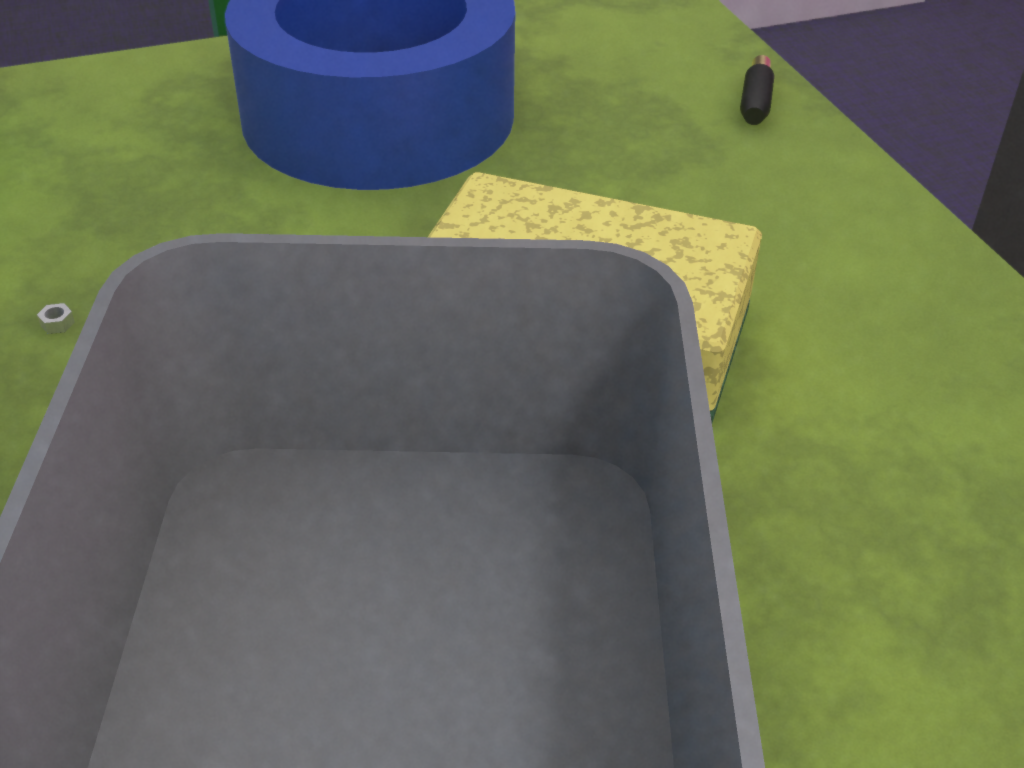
Compute the depth of the nut located at (55, 318) in camera coordinates. Answer in centimetres.
40.9cm

I'd like the distance from the camera to point (384, 38). Answer in centimetres.
53.1cm

What's the range from the camera to point (918, 374), in centimetres?
39.5cm

